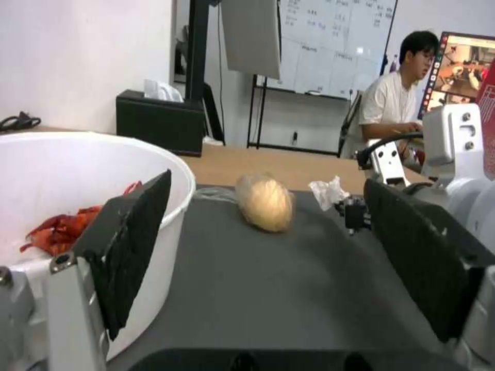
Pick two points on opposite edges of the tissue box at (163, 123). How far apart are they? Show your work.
Actual size ~ 20.1 cm
Edges: (116, 114), (203, 131)
Apparent size = sqrt((203 - 116)**2 + (131 - 114)**2) = 89 px
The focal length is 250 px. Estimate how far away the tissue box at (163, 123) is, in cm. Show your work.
Distance from the camera = focal length * actual size / apparent size = 250 * 20.1 / 89 = 56.5 cm
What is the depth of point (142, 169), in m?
0.33
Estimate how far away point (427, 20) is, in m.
3.02
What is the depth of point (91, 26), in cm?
61.8
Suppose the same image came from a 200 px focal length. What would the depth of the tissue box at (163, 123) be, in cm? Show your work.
Distance from the camera = focal length * actual size / apparent size = 200 * 20.1 / 89 = 45.2 cm
